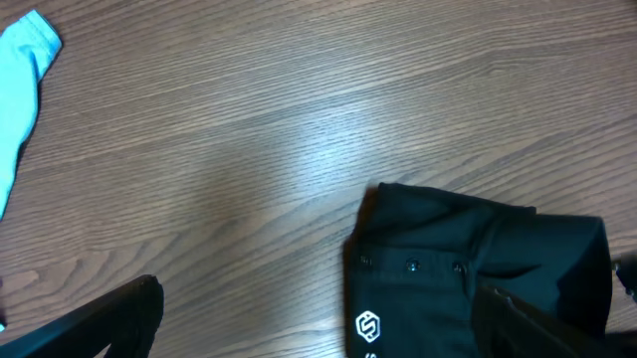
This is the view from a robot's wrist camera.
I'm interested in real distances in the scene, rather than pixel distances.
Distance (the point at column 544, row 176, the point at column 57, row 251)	0.495 m
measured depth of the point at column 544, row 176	0.346 m
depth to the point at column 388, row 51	0.329 m
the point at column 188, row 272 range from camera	0.309 m
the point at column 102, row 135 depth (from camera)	0.302 m
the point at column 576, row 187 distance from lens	0.350 m
